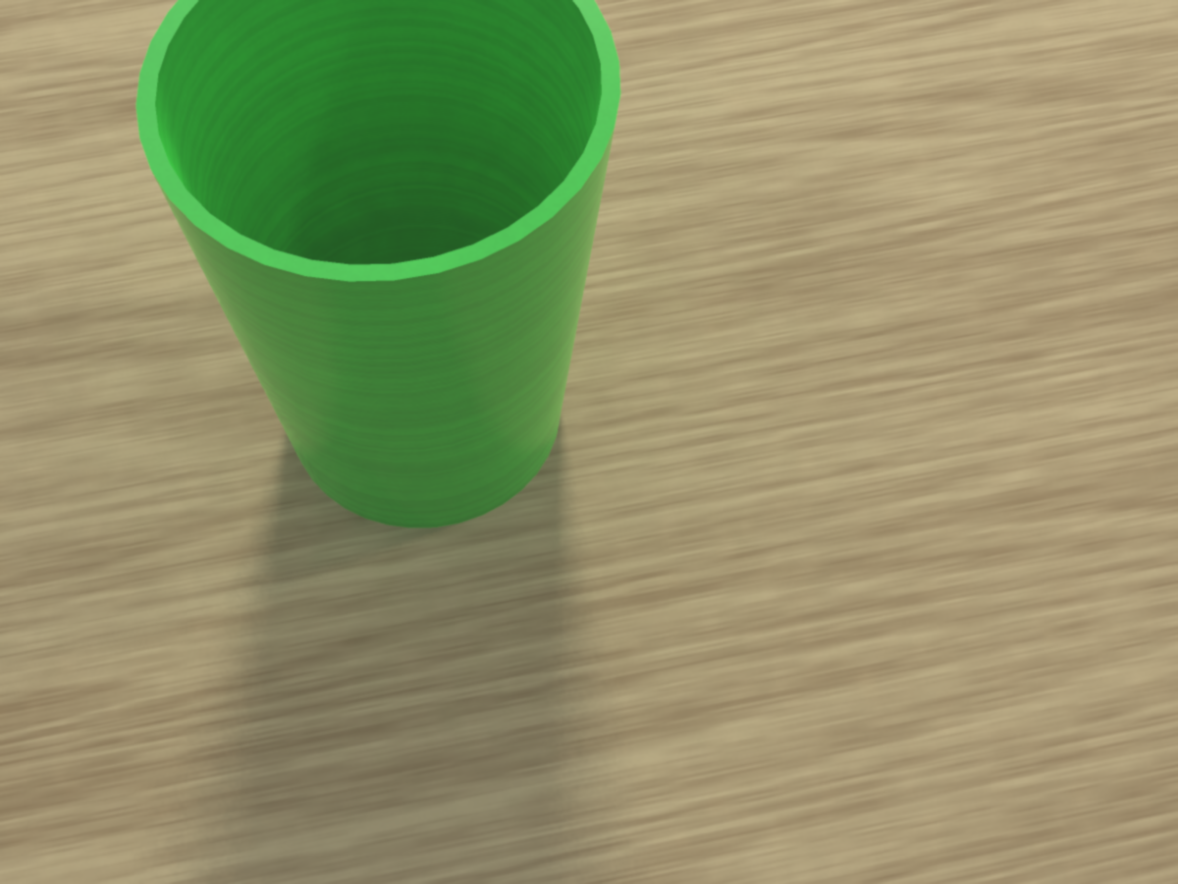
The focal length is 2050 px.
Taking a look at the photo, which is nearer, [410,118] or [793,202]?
[410,118]

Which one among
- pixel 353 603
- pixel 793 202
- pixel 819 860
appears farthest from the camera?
pixel 793 202

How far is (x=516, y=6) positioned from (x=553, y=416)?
0.08 meters

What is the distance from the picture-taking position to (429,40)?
0.36 metres

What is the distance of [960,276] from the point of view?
0.42 m

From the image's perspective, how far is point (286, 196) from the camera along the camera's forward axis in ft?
1.24

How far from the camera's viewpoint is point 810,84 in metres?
0.45

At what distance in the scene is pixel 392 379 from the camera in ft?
1.10

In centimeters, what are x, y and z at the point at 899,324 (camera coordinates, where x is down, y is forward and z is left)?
(-2.4, 41.7, -6.3)

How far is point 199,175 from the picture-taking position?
34.4cm

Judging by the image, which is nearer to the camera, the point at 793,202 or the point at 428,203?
the point at 428,203

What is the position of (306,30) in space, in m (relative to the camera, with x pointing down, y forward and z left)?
(-0.071, 0.355, 0.049)

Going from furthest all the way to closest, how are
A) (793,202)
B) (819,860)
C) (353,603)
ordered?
(793,202) > (353,603) > (819,860)

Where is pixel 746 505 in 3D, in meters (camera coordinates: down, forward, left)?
(0.012, 0.396, -0.030)

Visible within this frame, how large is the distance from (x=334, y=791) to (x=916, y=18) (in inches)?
8.61

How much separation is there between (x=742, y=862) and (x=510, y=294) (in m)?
0.11

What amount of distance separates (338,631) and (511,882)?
59 millimetres

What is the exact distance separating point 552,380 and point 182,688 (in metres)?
0.09

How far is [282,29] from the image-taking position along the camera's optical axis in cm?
35.2

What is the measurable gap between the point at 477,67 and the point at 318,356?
2.62 inches

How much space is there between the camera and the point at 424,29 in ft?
1.18

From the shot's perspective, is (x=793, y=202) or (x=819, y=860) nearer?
(x=819, y=860)

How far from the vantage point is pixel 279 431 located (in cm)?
40.5
